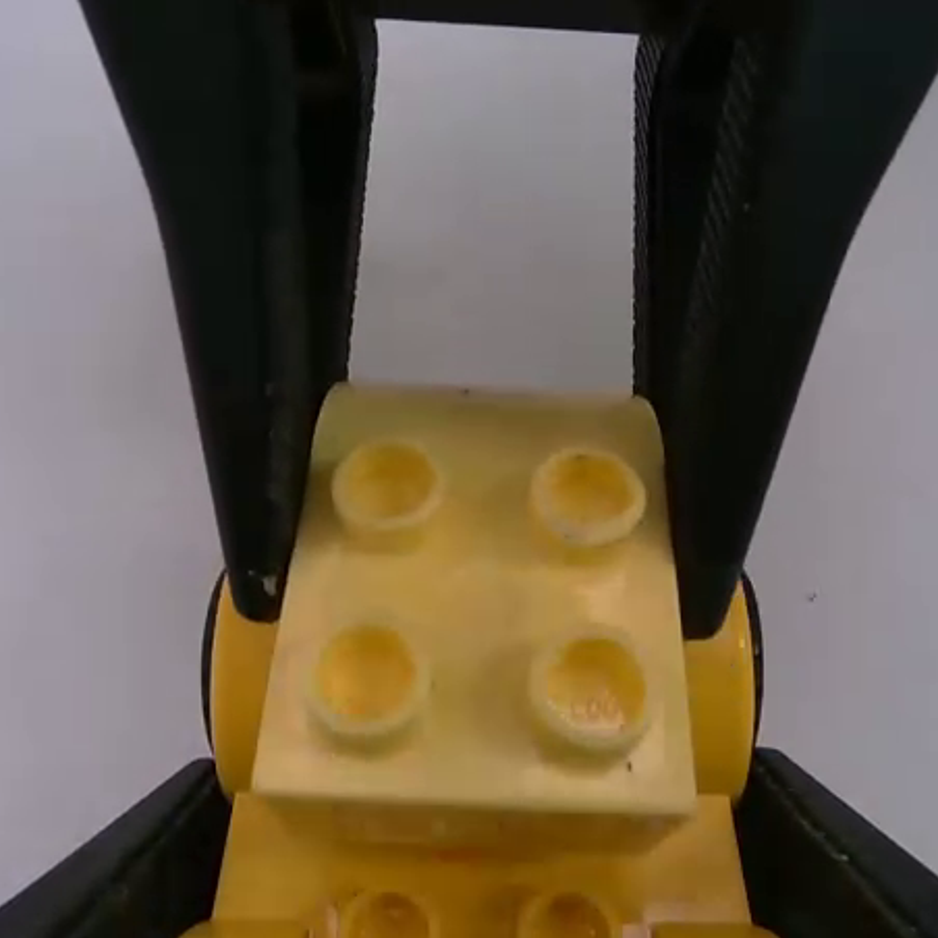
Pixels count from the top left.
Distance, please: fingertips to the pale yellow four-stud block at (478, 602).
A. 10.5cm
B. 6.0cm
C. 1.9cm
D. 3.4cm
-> D
